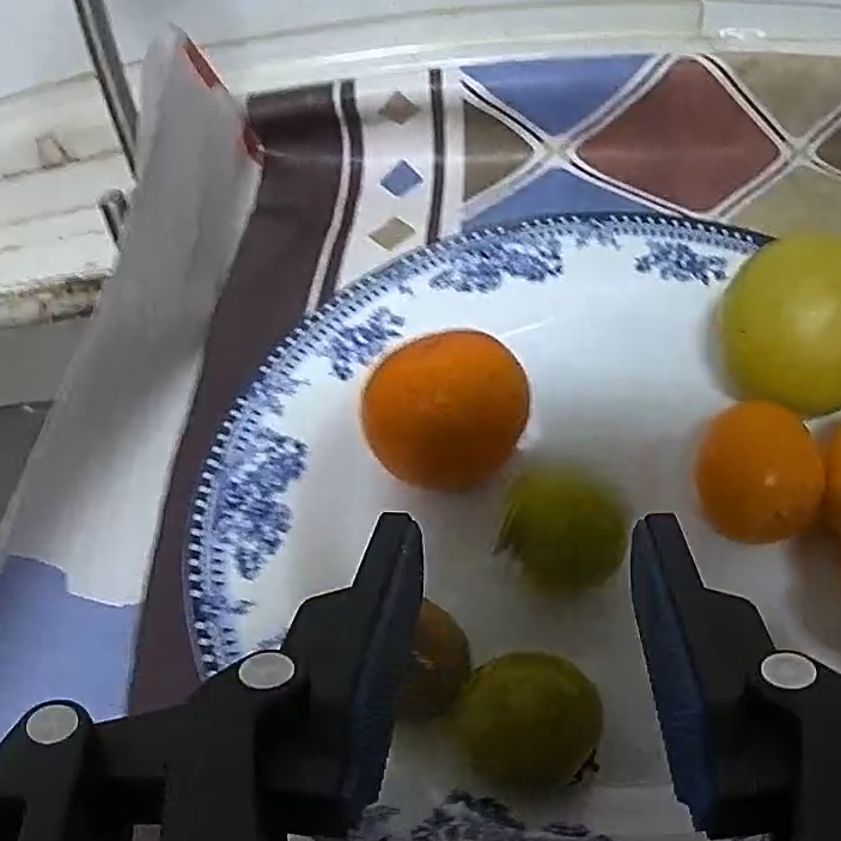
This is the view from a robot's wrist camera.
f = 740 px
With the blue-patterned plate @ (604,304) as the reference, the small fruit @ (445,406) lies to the left in the picture.
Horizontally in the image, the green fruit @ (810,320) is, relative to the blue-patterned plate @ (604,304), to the right.
